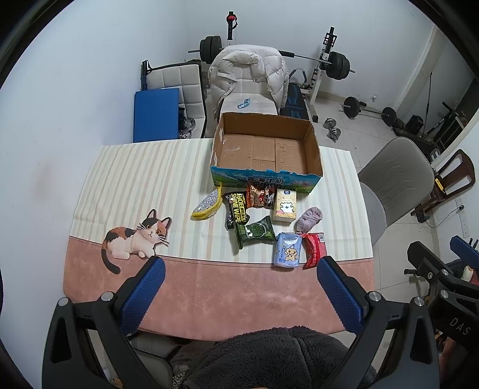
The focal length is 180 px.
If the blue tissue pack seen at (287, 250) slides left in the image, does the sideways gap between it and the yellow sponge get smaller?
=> Yes.
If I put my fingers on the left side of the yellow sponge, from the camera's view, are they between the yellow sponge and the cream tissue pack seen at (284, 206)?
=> No.
